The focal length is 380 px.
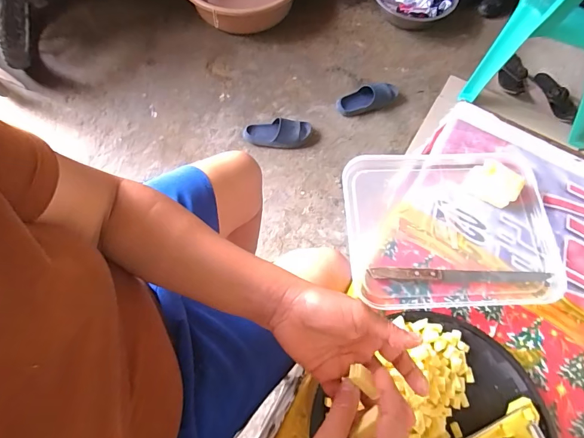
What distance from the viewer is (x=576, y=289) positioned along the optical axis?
0.558 meters

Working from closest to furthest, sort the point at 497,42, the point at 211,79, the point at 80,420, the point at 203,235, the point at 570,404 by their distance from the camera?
the point at 80,420 → the point at 203,235 → the point at 570,404 → the point at 497,42 → the point at 211,79

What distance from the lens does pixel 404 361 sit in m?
0.371

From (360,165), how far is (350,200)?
0.062 metres

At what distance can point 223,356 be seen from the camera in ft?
1.629

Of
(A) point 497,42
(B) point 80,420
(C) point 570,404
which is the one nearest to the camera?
(B) point 80,420

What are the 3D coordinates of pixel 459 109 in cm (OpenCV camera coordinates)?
(30.2, -19.8, 65.7)

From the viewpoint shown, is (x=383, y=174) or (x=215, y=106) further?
(x=215, y=106)

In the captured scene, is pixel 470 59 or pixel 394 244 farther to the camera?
pixel 470 59

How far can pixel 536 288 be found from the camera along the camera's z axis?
554mm

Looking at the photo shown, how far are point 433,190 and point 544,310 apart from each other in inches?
9.11

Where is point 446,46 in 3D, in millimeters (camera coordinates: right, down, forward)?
(750, -839, 1747)

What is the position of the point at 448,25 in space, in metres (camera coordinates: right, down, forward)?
(0.782, -0.969, 1.793)

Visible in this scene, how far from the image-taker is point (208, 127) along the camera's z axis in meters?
1.518

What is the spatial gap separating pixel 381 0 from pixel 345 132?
717 mm

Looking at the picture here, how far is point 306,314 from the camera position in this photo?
35.0 centimetres

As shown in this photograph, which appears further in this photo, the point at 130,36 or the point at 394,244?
the point at 130,36

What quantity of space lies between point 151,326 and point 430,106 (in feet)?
4.991

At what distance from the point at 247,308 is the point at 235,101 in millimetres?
1369

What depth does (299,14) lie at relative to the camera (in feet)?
5.985

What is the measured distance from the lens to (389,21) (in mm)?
1758

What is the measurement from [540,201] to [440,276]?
0.223m

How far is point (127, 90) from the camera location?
1567 mm
